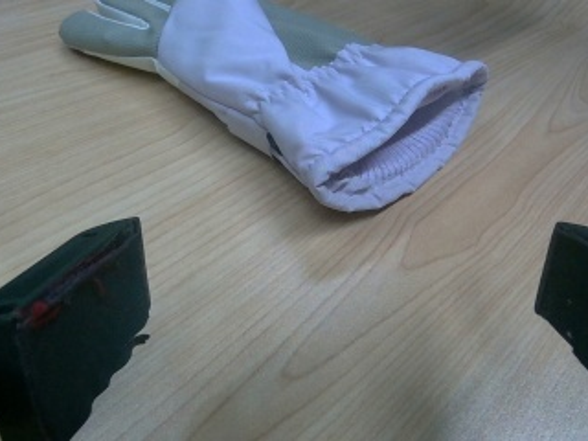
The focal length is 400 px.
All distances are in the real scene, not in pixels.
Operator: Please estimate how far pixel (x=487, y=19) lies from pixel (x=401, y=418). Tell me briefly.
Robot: distance from pixel (x=487, y=19) to pixel (x=401, y=418) is roughly 12.3 inches
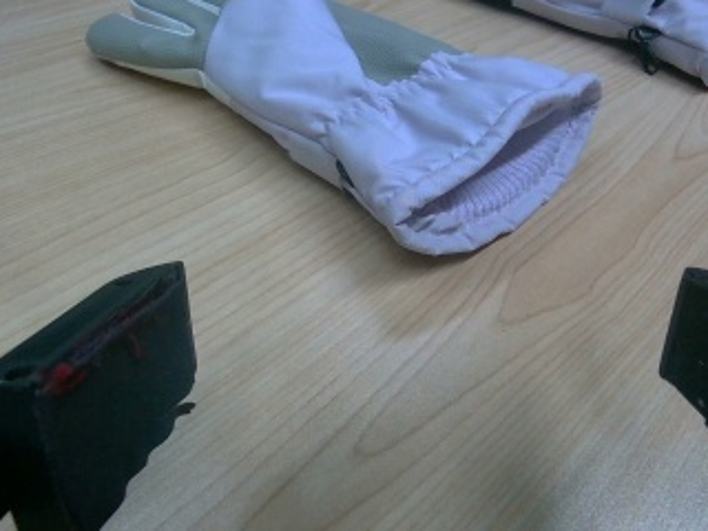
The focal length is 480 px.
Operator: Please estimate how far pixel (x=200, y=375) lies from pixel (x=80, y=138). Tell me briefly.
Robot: distance from pixel (x=200, y=375) to pixel (x=80, y=138) is roughly 5.5 inches
